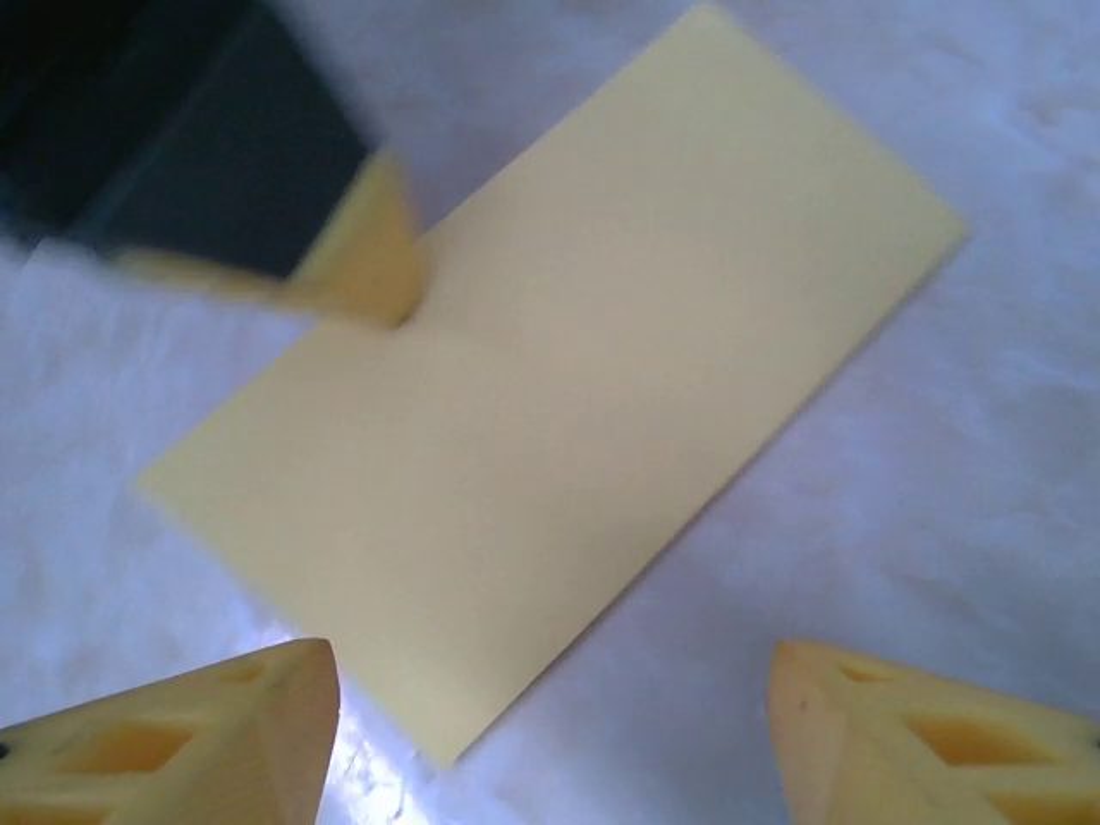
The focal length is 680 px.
(1) What is the real-world size of the paper at x=444, y=488 at its longest?
Solution: 21.6 cm.
